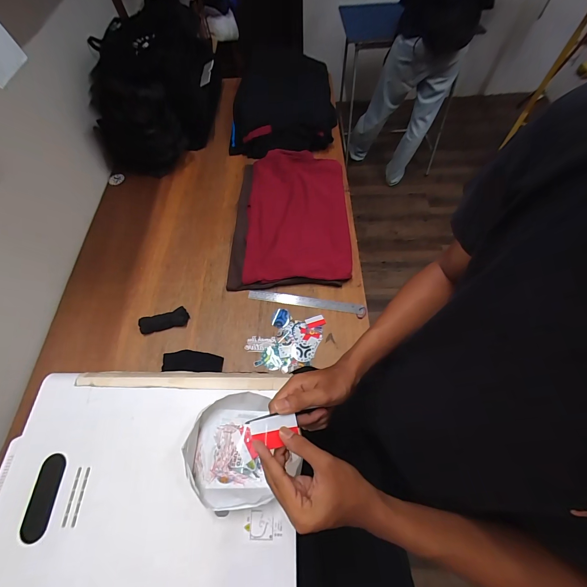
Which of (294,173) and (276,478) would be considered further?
(294,173)

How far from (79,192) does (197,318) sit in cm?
64.0

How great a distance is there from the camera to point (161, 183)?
1.110 metres

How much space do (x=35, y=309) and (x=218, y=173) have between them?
30.28 inches

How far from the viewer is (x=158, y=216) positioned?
3.487ft

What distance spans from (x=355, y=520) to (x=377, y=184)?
7.292 ft

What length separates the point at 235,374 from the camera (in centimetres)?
59.1

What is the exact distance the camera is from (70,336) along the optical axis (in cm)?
81.7

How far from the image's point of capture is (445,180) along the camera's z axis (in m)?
2.121

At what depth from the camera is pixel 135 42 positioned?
1057 mm

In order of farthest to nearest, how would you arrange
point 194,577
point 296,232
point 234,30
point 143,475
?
point 234,30 > point 296,232 > point 143,475 > point 194,577

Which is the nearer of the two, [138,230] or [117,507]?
[117,507]

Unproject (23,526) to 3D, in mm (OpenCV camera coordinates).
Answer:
(-439, 378, 472)

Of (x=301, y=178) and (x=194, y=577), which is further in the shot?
(x=301, y=178)

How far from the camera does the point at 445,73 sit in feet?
5.070

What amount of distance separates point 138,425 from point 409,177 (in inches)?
91.15

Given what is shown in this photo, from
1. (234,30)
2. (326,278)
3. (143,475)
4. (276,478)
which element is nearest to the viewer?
(276,478)

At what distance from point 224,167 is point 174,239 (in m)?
0.388

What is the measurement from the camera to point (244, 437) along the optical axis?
520 mm

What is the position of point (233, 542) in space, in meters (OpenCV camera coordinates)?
(-0.095, 0.391, 0.465)

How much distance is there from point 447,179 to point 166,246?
2.056 metres

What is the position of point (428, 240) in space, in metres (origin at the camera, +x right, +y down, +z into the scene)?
(0.895, -0.353, 1.932)

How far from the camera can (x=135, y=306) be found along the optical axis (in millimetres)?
829
